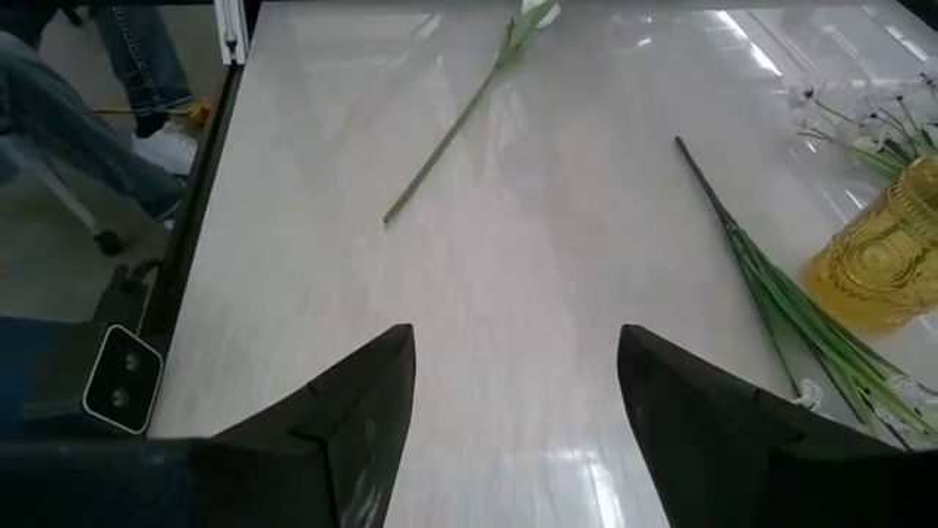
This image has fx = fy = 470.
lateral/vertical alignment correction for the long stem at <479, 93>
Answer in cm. Left 0.8 cm / up 5.3 cm
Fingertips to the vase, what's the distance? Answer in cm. 26.8 cm
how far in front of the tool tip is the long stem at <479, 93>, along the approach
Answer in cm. 35.1 cm
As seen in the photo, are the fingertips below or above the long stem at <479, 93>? Below
